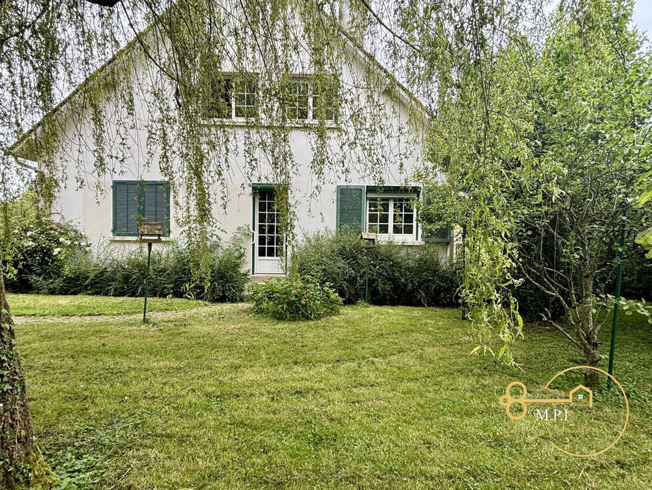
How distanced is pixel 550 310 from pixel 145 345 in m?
5.49

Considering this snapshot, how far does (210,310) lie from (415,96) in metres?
4.92

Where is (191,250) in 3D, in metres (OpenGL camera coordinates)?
(-0.86, -0.03, -2.07)

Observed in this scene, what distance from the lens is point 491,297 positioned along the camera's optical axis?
1.10m

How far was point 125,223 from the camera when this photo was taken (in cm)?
696

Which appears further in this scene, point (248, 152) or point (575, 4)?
point (248, 152)

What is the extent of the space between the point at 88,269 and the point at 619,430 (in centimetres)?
809

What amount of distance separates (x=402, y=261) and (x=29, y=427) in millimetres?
5658

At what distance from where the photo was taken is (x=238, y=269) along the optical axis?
6.64 m

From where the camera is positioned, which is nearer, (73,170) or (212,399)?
(212,399)

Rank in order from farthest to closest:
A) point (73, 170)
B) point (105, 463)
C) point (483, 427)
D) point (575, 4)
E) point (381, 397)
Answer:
point (73, 170) > point (381, 397) > point (483, 427) > point (105, 463) > point (575, 4)

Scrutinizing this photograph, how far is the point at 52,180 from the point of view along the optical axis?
7.17 ft

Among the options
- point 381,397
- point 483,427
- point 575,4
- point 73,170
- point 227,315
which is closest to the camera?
point 575,4

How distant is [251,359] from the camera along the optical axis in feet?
11.3

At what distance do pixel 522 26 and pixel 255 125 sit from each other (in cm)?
150

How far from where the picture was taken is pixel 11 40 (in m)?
2.02

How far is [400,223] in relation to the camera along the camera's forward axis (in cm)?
717

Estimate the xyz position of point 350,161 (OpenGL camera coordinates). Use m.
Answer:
(0.17, 0.59, -2.28)

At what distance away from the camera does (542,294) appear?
472cm

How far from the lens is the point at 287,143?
2.05 metres

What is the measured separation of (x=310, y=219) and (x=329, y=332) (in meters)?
3.19

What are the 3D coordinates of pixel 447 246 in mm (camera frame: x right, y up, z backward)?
(2643, -33, -7023)

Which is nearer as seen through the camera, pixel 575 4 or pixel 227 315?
pixel 575 4
